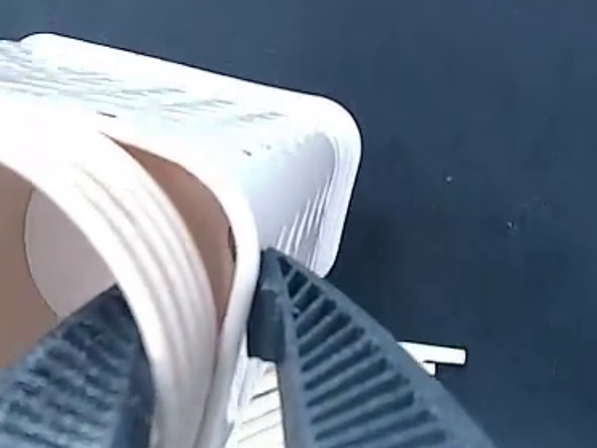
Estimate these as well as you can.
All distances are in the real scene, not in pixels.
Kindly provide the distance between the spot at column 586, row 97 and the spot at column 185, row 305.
About 23.6 centimeters apart.
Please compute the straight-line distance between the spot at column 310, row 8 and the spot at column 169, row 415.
They're about 24.0 centimeters apart.
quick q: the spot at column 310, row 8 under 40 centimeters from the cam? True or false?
True
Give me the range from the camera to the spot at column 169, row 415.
The camera is 11.0 centimeters from the spot at column 169, row 415.
